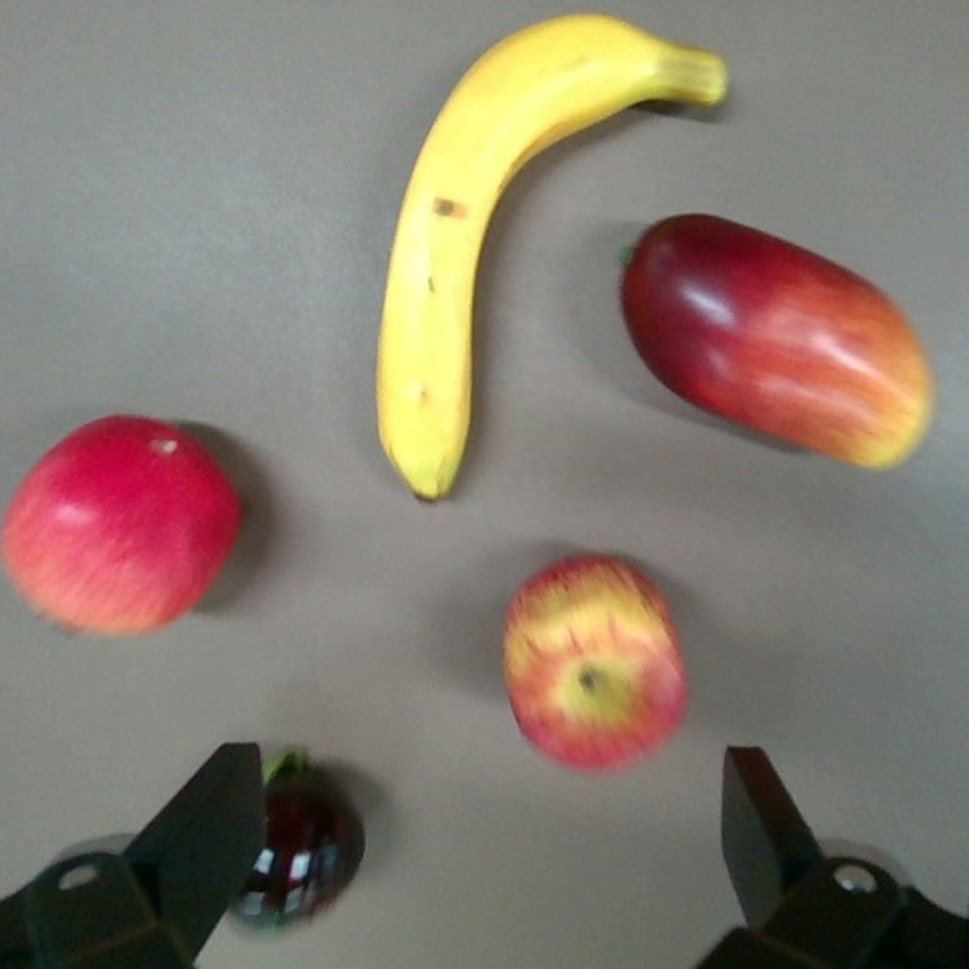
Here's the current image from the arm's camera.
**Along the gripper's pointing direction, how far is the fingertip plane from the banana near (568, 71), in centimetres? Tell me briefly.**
Roughly 11.9 cm ahead of the tips.

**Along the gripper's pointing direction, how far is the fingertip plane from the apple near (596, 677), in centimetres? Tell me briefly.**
Roughly 10.2 cm ahead of the tips.

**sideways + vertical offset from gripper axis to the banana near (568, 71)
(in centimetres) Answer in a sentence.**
Translate 1.9 cm right and 19.6 cm up.

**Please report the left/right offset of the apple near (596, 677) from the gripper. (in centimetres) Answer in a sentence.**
I'd say 2.9 cm right.

